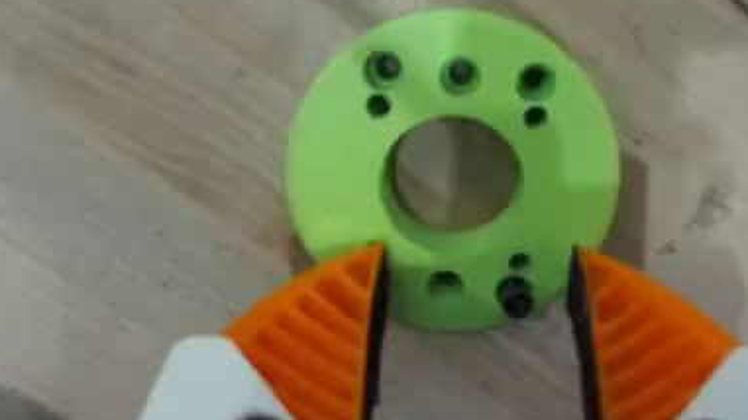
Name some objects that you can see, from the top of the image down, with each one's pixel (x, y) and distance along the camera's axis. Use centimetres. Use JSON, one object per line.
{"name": "black screw", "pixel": [383, 65], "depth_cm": 17.6}
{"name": "green plastic ring", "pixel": [499, 71], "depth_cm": 17.2}
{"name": "black screw", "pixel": [513, 293], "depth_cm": 19.2}

